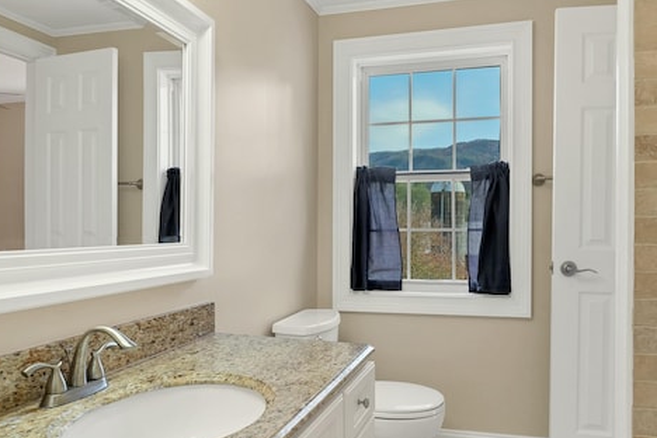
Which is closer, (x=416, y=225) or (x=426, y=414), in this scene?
(x=426, y=414)

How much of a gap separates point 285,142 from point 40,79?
1.33 m

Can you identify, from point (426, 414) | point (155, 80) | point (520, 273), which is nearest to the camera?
point (155, 80)

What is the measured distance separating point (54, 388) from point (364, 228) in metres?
1.85

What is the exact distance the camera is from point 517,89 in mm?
2462

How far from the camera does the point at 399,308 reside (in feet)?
8.73

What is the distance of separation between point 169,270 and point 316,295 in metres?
1.39

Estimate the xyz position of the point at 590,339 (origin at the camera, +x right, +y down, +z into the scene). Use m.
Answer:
(1.20, 0.55, 2.16)

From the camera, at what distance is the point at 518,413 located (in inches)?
95.7

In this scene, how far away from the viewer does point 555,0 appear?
2408 millimetres

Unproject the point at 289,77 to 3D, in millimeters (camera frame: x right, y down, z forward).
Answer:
(-183, -688, 2444)

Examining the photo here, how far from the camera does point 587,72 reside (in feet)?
7.15

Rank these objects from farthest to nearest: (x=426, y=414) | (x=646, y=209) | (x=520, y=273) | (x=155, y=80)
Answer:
(x=520, y=273) → (x=426, y=414) → (x=155, y=80) → (x=646, y=209)

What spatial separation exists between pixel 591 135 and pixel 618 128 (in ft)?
3.52

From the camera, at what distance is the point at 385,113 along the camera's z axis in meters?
2.85

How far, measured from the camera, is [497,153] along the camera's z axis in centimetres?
264

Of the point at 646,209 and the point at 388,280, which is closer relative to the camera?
the point at 646,209

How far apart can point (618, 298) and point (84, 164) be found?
1.37 metres

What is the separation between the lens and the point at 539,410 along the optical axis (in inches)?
94.4

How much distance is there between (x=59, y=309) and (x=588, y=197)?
209 cm

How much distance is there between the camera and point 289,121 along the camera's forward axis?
2.44m

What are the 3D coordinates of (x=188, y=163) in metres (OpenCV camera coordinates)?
(-0.45, -0.18, 1.63)

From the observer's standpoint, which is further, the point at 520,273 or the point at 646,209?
the point at 520,273
